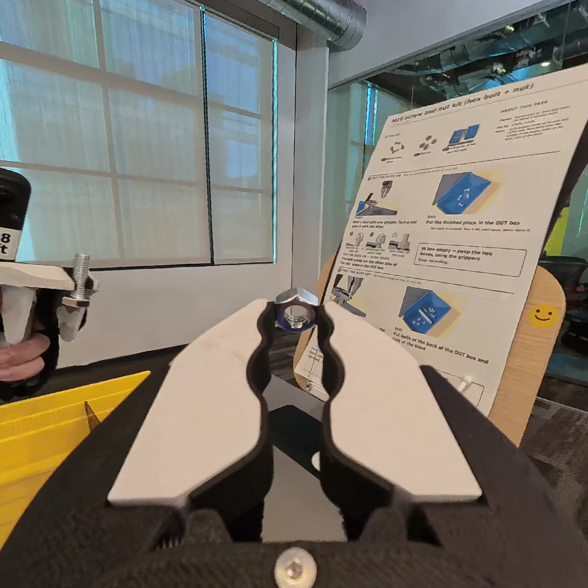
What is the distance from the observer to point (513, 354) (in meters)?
0.351

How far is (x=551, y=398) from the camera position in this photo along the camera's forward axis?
2410mm

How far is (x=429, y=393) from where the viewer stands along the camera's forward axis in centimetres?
8.4

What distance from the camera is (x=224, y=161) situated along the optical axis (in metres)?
3.382

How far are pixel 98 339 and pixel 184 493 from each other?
314.1 cm

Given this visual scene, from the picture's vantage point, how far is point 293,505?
0.467 meters

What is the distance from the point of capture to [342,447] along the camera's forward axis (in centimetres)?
7.0

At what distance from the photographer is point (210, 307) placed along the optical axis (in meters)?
3.400

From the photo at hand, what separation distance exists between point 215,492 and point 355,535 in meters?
0.444

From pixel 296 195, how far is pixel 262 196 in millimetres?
368

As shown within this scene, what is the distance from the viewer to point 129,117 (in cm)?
284.1

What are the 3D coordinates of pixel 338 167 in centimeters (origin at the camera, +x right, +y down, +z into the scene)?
(46.5, -128.0, 379.2)

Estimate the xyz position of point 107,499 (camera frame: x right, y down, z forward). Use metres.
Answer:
(-0.033, 0.037, 0.061)

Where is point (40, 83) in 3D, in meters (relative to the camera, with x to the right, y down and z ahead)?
(-1.654, -1.357, 2.488)

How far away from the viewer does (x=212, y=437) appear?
73mm
